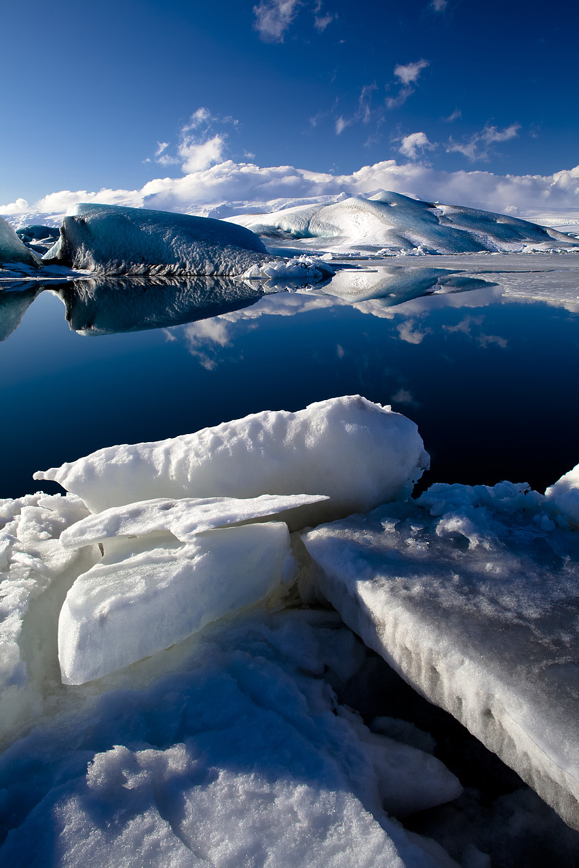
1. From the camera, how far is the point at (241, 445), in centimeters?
139.6 centimetres.
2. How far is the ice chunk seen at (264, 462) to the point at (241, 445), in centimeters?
7.6 centimetres.
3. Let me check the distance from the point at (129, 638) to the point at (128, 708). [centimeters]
13.6 centimetres.
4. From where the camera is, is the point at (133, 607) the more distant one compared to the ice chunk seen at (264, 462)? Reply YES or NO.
NO.
